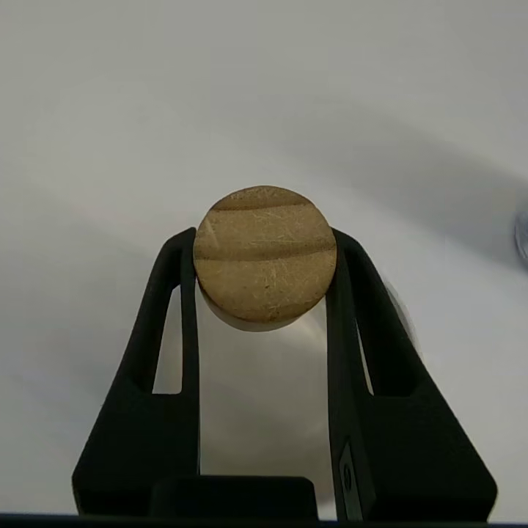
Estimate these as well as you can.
Check whether the wooden cylinder measures more than 3 inches from side to side.
A. Yes
B. No
B. No
Tell me the distance between the camera and the wooden cylinder. A rough figure will do.
5 inches.
